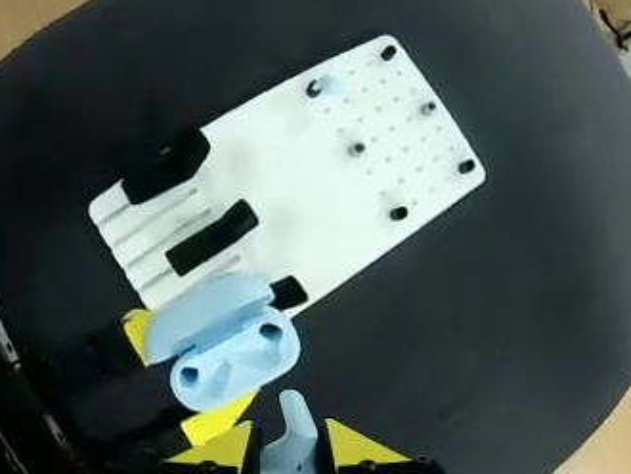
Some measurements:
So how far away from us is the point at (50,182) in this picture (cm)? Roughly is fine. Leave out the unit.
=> 28
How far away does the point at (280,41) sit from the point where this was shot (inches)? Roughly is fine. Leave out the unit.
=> 13
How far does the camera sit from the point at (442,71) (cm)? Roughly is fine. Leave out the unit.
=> 35
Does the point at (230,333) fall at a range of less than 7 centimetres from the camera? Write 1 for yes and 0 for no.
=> 0
